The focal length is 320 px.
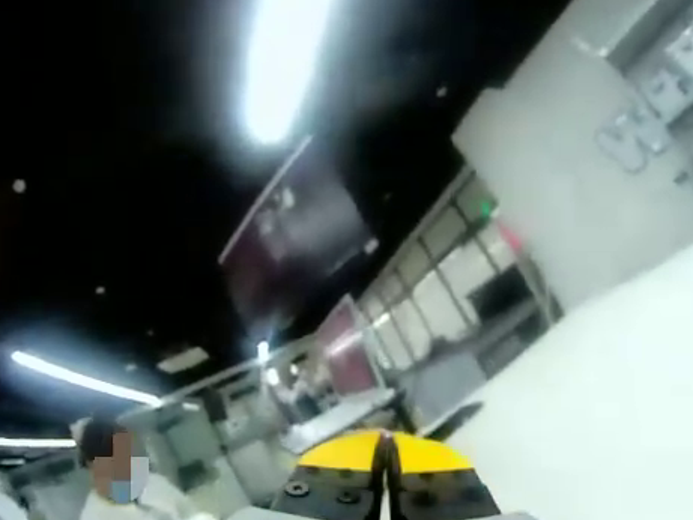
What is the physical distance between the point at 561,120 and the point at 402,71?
1.393 m

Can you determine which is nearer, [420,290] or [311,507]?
[311,507]

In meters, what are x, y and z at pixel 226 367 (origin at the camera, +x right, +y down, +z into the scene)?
(-2.325, 1.981, 5.522)

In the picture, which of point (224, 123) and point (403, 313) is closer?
point (224, 123)

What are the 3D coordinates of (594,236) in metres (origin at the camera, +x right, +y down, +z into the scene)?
(1.980, -0.240, 2.006)

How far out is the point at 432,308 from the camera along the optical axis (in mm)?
4763

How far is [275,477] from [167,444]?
2763 mm

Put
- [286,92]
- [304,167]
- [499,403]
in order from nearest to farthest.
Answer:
[499,403] < [304,167] < [286,92]

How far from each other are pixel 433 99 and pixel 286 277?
2.408 metres

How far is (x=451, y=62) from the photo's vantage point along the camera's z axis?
2.151 metres

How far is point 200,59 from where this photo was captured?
1439mm

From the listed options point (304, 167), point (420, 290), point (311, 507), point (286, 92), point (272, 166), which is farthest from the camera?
point (420, 290)

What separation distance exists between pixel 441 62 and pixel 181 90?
75.42 inches

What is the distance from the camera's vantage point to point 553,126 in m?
2.134

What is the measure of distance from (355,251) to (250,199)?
2.252 metres

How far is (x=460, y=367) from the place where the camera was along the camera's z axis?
2.177m

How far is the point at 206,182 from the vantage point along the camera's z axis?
7.637 ft

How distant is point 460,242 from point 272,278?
12.021ft

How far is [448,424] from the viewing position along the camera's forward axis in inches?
23.90

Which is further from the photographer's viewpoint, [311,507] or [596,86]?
[596,86]

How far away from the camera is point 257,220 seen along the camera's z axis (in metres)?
0.925

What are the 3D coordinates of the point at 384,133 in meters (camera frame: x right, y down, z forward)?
(0.324, -1.177, 2.768)

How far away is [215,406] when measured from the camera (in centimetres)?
321.6
